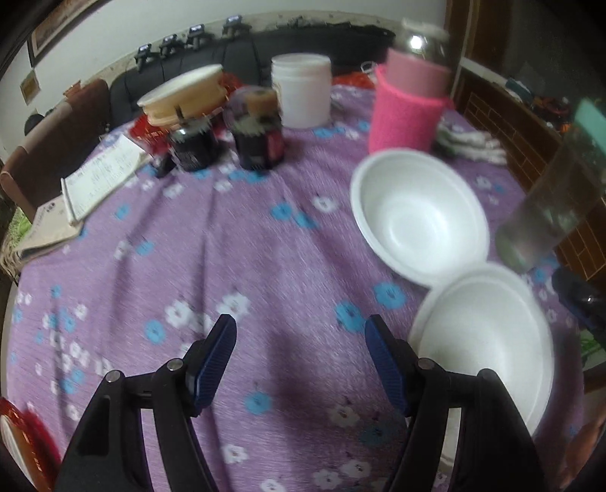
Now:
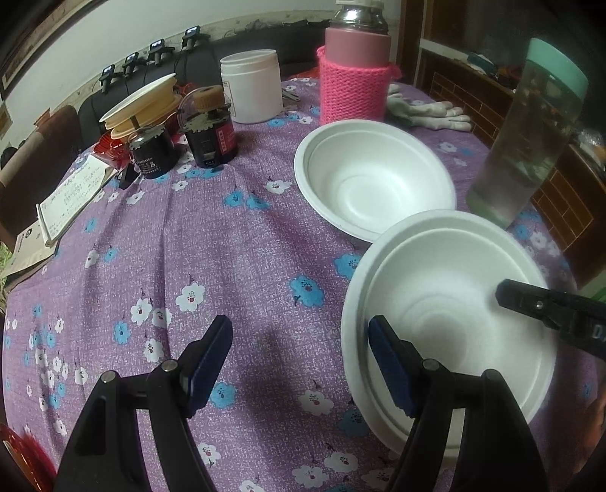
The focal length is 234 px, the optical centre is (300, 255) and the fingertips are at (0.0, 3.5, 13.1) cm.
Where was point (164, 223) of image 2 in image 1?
[206, 224]
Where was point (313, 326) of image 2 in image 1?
[352, 350]
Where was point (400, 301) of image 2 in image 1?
[431, 335]
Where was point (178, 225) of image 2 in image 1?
[221, 229]
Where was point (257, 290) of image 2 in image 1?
[301, 309]
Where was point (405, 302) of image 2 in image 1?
[434, 336]
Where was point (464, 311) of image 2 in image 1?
[480, 345]
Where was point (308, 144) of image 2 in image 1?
[364, 170]
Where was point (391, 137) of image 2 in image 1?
[438, 172]
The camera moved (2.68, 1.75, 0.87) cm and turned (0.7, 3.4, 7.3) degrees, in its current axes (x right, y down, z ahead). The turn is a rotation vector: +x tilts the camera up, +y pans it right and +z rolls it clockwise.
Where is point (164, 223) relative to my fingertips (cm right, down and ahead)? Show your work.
In image 1: (206, 224)
Lens distortion: too large to triangulate
Depth by eye ≈ 20.5 cm
Right of the camera ≈ -13.6 cm
Down from the camera ≈ -3.3 cm
From the fingertips = (right, down, depth) - fingertips = (-13.6, -3.3, 20.5) - (0.0, 3.5, 13.1) = (-13.6, -6.8, 7.4) cm
Is that point where the fingertips would close? no
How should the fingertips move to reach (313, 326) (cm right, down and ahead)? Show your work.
In image 1: (352, 350)
Lens distortion: too large to triangulate
Depth by eye ≈ 14.9 cm
Right of the camera ≈ 0.9 cm
Down from the camera ≈ 4.7 cm
From the fingertips = (right, down, depth) - fingertips = (0.9, 4.7, 14.9) - (0.0, 3.5, 13.1) = (0.9, 1.2, 1.8) cm
Is that point where the fingertips would close? maybe
